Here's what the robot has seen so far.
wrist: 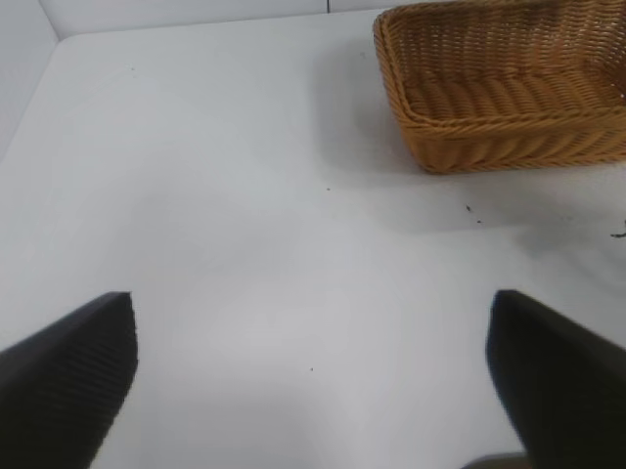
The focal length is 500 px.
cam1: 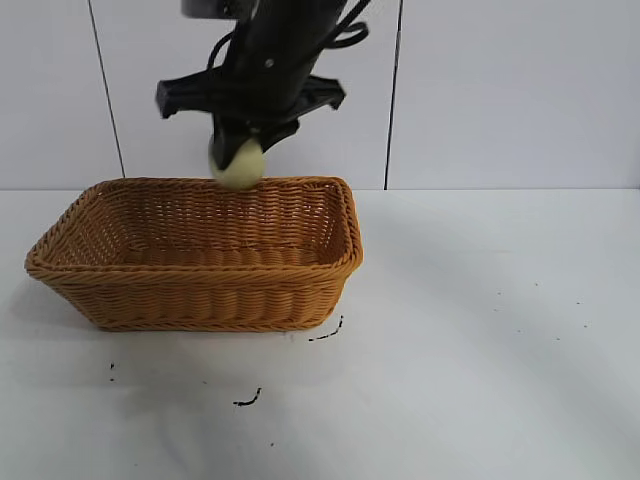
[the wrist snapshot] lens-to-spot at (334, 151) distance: 18.4 in.
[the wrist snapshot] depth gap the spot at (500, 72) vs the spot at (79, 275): 4.9 in.
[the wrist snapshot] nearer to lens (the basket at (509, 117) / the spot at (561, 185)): The basket at (509, 117).
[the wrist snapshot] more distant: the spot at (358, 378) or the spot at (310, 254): The spot at (310, 254).
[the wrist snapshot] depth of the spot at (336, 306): 14.5 in.
